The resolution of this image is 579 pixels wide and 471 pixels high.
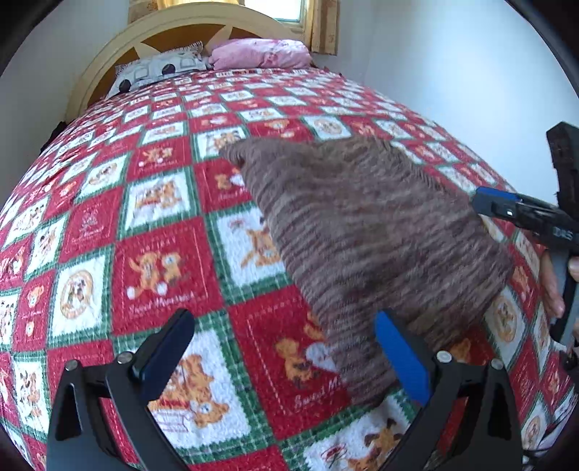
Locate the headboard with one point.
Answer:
[109, 62]

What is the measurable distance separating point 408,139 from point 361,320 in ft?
1.454

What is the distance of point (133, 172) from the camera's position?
237 millimetres

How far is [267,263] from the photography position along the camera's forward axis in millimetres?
173

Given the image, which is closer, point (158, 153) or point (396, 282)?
point (396, 282)

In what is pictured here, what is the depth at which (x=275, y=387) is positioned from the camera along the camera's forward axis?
11.5 cm

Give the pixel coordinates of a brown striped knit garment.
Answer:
(362, 232)

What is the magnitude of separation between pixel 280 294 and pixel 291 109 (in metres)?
0.412

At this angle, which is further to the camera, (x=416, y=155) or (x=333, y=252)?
(x=416, y=155)

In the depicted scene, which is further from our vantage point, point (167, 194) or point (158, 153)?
point (158, 153)

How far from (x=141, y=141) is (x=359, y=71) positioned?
2.114 meters

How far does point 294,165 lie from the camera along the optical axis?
7.02 inches

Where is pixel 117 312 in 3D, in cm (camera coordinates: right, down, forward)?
(-13.1, 5.2, 13.3)

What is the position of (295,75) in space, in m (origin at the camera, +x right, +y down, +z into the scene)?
(0.054, -0.745, 0.754)

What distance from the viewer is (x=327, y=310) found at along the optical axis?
0.413 feet

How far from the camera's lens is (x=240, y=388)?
4.46 inches

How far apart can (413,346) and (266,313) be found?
99mm

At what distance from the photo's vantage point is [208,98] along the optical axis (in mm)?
474

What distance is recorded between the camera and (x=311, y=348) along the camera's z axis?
0.433 ft
